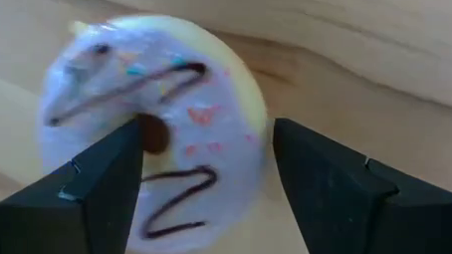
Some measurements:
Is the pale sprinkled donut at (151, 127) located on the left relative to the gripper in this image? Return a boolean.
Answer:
True
